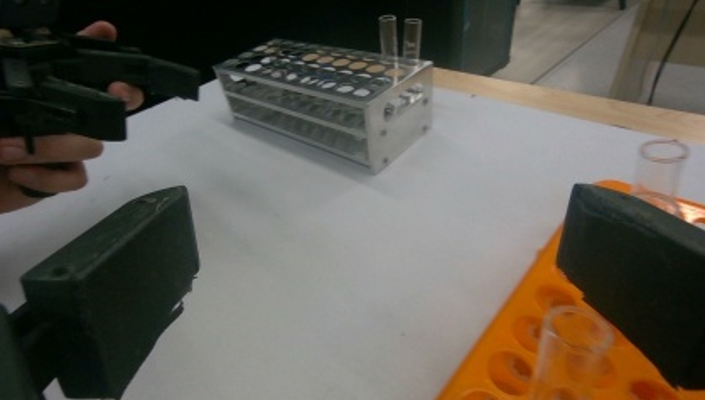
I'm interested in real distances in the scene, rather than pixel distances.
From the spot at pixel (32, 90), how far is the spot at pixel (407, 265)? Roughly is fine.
Somewhere around 241mm.
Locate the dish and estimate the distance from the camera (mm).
I can't see the dish here.
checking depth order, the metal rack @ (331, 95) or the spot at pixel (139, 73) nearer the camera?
The spot at pixel (139, 73), it seems.
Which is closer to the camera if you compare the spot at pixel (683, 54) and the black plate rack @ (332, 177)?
I don't see any black plate rack in this image.
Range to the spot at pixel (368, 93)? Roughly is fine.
Looks like 318mm.
